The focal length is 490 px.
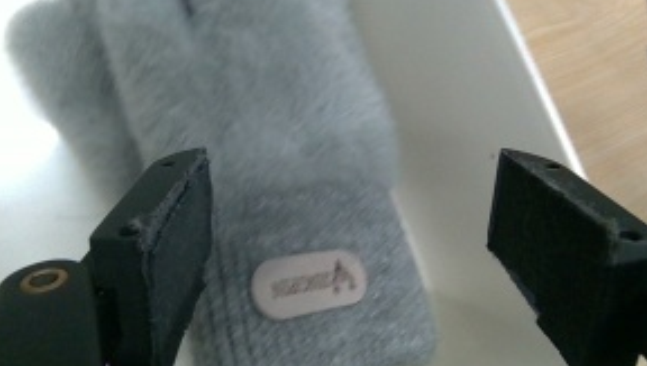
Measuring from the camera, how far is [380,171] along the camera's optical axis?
16.5 cm

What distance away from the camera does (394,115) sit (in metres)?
0.22

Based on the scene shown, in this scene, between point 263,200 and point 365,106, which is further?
point 365,106

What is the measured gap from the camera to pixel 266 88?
0.15m

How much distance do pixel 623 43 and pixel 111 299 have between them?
15.32 inches

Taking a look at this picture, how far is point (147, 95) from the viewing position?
144 mm

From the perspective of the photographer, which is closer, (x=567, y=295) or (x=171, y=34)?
(x=567, y=295)

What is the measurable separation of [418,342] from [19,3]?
201 millimetres

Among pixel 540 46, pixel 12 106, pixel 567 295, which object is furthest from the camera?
pixel 540 46

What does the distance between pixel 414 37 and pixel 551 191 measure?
0.416ft

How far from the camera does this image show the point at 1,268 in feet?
0.56

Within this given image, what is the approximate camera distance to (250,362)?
12.6 centimetres

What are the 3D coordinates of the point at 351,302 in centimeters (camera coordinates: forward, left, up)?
(14.2, -0.8, -3.4)

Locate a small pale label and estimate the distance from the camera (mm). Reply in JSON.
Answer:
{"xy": [306, 284], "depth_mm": 138}

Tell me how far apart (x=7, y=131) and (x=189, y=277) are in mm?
140

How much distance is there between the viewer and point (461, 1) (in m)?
0.17

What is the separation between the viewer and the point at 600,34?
0.34 m

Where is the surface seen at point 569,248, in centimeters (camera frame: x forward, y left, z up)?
(7.9, -3.9, -1.0)
